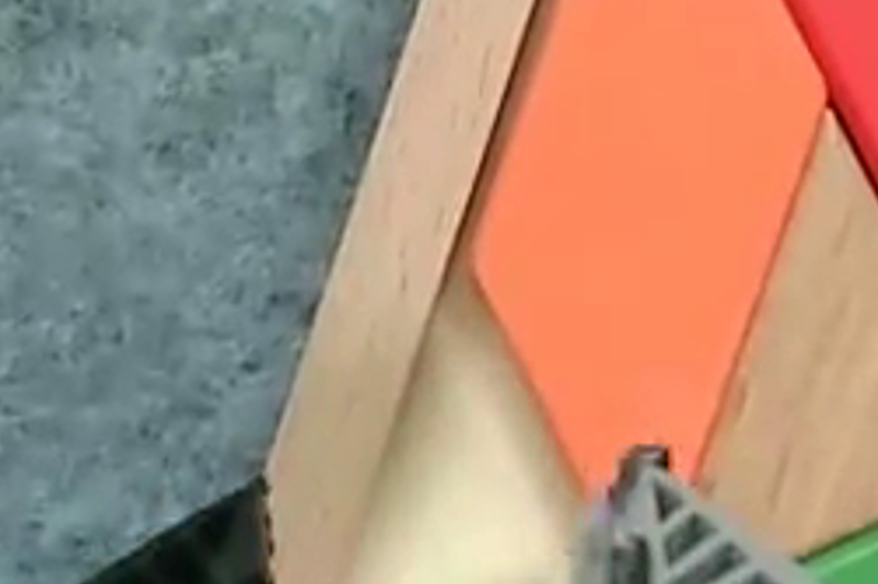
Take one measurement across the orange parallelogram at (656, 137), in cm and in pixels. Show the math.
True size ~ 2.6 cm
Edges: (520, 85), (794, 191)
Size in pixels = sqrt((794 - 520)**2 + (191 - 85)**2) = 294 px
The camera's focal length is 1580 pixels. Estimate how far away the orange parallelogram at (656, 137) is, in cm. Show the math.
Depth = focal length * true size / size in pixels = 1580 * 2.6 / 294 = 14.0 cm
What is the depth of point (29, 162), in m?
0.15
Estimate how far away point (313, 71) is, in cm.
15.2
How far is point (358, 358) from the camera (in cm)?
14.3
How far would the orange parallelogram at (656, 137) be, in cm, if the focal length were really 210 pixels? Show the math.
Depth = focal length * true size / size in pixels = 210 * 2.6 / 294 = 1.9 cm
